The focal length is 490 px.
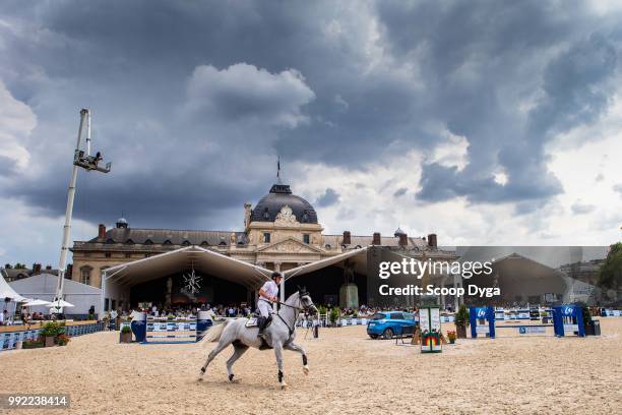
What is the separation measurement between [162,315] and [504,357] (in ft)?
128

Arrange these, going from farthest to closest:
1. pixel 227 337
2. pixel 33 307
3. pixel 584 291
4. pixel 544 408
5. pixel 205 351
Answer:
1. pixel 584 291
2. pixel 33 307
3. pixel 205 351
4. pixel 227 337
5. pixel 544 408

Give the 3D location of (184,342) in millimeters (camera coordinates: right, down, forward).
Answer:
(-5685, 6050, 22047)

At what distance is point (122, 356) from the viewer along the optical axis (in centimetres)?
1611

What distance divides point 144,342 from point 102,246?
52.1m

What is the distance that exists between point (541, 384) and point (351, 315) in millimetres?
34113

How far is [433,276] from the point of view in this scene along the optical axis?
54156mm

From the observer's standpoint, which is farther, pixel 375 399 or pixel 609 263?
pixel 609 263

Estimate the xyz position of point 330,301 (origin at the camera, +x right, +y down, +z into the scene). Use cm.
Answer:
(269, 1278, 6669)

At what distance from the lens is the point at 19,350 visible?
19.2 metres

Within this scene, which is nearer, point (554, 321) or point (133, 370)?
point (133, 370)

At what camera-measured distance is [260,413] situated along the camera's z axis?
23.5 feet

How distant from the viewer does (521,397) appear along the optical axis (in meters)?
7.84

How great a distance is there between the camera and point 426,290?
49.6m

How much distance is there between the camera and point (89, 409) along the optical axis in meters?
7.50

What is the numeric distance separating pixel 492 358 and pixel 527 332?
10.8 meters

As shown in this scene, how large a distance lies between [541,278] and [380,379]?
47.2 m

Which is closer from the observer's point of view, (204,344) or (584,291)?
(204,344)

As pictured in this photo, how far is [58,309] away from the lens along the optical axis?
80.3ft

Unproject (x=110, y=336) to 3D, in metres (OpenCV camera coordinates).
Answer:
(-11.71, 7.50, 28.62)

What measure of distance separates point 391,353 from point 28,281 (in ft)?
134

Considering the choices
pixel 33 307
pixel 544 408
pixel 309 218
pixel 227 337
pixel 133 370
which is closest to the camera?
pixel 544 408

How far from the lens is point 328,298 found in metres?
67.2
